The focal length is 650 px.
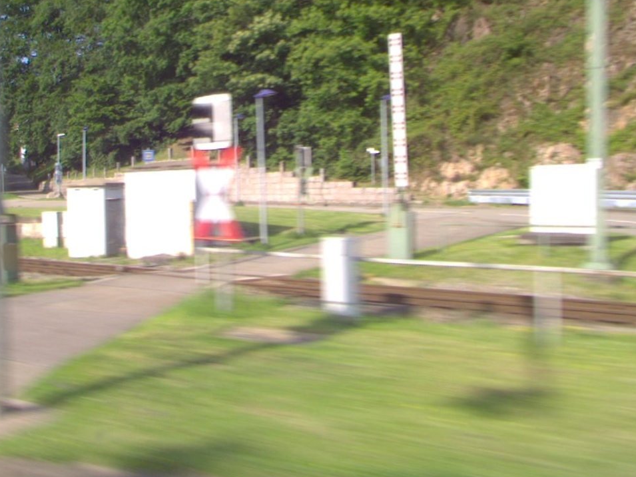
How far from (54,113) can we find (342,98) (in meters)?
45.5

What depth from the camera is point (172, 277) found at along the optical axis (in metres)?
14.6

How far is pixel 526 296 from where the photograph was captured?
43.9ft

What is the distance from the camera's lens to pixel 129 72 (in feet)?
200

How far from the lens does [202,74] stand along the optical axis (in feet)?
143

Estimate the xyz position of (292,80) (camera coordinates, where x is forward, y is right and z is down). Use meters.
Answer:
(42.82, -1.72, -9.90)

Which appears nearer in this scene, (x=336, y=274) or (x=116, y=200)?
(x=336, y=274)

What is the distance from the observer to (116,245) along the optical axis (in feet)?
71.5

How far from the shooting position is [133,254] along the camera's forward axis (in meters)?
20.2

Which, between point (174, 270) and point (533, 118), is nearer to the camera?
point (174, 270)

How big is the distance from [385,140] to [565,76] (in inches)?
399

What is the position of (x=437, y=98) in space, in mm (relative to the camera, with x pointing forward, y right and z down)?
(41082, 7057, -8133)

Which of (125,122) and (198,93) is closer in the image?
(198,93)

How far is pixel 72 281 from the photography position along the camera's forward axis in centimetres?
1404

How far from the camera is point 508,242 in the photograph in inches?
753

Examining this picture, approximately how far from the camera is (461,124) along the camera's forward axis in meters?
39.9

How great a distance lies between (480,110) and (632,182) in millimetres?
9558

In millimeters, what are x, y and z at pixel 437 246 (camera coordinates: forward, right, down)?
(19964, 3340, 190)

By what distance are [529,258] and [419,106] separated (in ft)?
88.7

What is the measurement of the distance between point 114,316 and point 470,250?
10.9 m

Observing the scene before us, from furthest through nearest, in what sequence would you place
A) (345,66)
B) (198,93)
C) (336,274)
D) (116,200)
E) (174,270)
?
(198,93) > (345,66) > (116,200) > (174,270) > (336,274)

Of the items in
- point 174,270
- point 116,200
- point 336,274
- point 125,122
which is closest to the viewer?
point 336,274

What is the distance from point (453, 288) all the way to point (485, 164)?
83.7 feet
